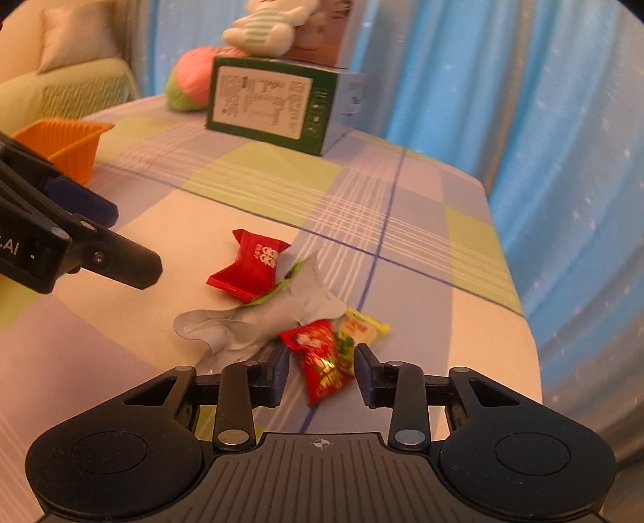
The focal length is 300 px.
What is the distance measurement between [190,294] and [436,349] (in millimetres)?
177

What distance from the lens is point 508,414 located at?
5.8 cm

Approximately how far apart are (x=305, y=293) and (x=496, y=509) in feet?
0.537

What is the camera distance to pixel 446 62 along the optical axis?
19.94 inches

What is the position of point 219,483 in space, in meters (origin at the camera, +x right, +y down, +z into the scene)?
(-0.018, 0.036, 0.042)

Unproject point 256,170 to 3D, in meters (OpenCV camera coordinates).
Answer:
(-0.077, -0.129, 0.340)

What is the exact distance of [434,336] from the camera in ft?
0.687

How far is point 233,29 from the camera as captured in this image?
32.9 centimetres

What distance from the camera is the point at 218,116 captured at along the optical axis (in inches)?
15.96

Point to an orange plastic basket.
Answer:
(68,138)

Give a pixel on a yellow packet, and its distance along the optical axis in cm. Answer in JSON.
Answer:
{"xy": [362, 326], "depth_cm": 19.5}

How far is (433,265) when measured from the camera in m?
0.273

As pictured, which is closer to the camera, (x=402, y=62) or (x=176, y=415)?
(x=176, y=415)

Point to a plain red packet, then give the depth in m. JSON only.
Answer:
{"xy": [252, 267], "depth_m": 0.200}

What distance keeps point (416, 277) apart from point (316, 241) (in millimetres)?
93

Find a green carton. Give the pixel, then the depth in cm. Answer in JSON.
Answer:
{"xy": [278, 105], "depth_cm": 37.4}

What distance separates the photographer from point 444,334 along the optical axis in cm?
21.3

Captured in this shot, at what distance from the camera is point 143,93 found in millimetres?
1090

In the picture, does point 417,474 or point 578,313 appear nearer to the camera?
point 417,474

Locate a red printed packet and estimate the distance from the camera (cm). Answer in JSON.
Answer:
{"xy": [322, 362], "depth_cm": 16.0}

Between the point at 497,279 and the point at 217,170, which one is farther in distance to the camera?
the point at 217,170

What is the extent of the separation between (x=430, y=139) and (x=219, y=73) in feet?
1.629
